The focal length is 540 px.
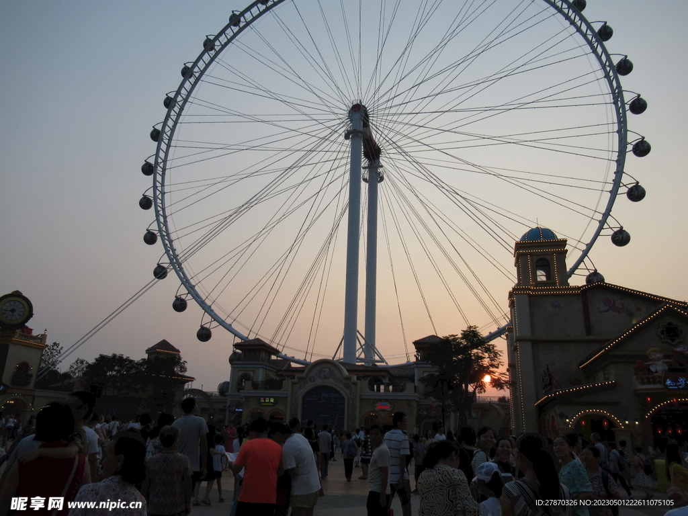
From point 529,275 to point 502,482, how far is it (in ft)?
88.9

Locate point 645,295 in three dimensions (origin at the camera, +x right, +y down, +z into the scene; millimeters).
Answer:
(16089, 1991, 28641)

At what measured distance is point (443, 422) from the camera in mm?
35656

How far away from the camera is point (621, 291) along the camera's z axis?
29016mm

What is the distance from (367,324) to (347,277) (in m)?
5.22

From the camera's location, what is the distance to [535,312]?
29.7m

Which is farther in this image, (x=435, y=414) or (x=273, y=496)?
(x=435, y=414)

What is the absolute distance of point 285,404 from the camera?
42.5 metres

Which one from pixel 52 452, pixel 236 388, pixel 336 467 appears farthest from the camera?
pixel 236 388

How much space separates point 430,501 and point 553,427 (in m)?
22.3

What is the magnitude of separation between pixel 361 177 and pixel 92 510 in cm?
3351

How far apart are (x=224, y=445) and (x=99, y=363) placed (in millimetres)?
39583

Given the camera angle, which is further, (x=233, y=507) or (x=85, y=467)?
(x=233, y=507)

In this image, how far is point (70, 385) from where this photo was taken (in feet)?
172

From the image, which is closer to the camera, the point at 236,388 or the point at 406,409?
the point at 406,409

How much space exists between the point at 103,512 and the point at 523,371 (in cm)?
2774

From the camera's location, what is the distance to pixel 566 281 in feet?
100

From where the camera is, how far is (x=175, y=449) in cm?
582

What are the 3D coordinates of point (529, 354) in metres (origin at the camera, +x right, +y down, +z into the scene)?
(10.02, 5.20, 28.94)

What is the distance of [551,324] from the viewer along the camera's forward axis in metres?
29.3

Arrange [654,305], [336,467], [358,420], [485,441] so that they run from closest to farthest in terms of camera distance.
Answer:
[485,441] → [336,467] → [654,305] → [358,420]

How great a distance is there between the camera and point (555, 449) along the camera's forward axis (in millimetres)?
6734

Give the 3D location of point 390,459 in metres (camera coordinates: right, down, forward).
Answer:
(0.70, 3.03, 8.05)
